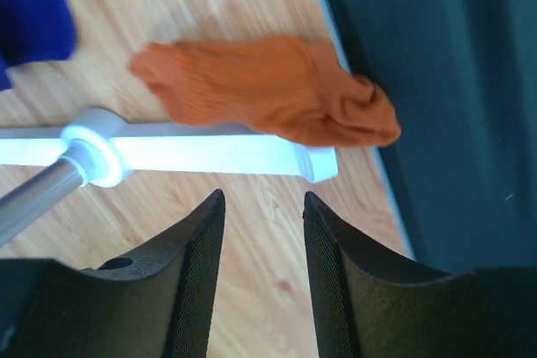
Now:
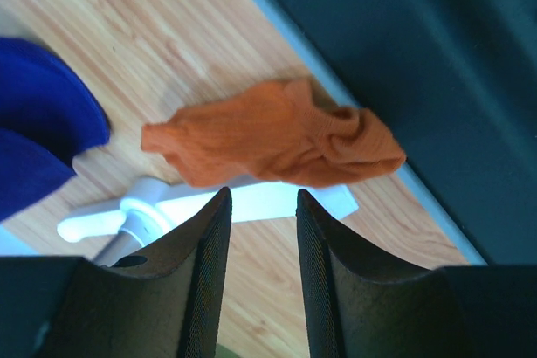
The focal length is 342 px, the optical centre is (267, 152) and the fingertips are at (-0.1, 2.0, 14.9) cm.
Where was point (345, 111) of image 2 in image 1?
[361, 79]
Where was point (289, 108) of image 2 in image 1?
[308, 64]
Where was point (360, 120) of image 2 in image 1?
[373, 90]
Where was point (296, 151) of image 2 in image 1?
[301, 107]
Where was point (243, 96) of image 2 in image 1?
[259, 42]
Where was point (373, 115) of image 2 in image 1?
[383, 91]
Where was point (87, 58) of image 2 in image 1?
out of view
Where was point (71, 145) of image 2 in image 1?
[16, 50]
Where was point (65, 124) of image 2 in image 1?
[21, 23]
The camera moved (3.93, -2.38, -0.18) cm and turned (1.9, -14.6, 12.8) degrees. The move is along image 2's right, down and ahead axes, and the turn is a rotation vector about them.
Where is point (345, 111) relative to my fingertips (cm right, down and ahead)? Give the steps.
In image 1: (361, 79)
Lens distortion: small
Corrected for the turn = (361, 79) rotated by (-1.9, 14.6, -12.8) degrees = (442, 53)
Parallax in x = 442 - 345 = 97 px
Pixels from centre = 442 - 267 = 175 px
Depth = (focal length · move right - pixels from centre · move ahead) / parallax = (342 · 3.93 - 175 · (-0.18)) / 97 = (1344.06 - (-31.5)) / 97 = 1375.56 / 97 = 14.2 cm
Right of the camera = (x - centre x) · depth / focal length = (345 - 267) · 14.2 / 342 = 3.2 cm
Down from the camera = (y - centre y) · depth / focal length = (111 - 152) · 14.2 / 342 = -1.7 cm
Offset = (right, down, depth) - fingertips = (3.2, -1.7, 14.2) - (-0.1, 2.0, 14.9) = (3.3, -3.7, -0.7) cm
Is that point where the fingertips would close? no
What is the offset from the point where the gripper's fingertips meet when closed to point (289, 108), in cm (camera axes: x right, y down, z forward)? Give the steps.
In image 1: (308, 64)
Lens distortion: small
Corrected for the turn = (308, 64) rotated by (-1.9, 14.6, -12.8) degrees = (379, 54)
Parallax in x = 379 - 289 = 90 px
Pixels from centre = 379 - 267 = 112 px
Depth = (focal length · move right - pixels from centre · move ahead) / parallax = (342 · 3.93 - 112 · (-0.18)) / 90 = (1344.06 - (-20.16)) / 90 = 1364.22 / 90 = 15.2 cm
Right of the camera = (x - centre x) · depth / focal length = (289 - 267) · 15.2 / 342 = 1.0 cm
Down from the camera = (y - centre y) · depth / focal length = (108 - 152) · 15.2 / 342 = -2.0 cm
Offset = (right, down, depth) - fingertips = (1.0, -2.0, 15.2) - (-0.1, 2.0, 14.9) = (1.1, -4.0, 0.3) cm
Is that point where the fingertips would close? no
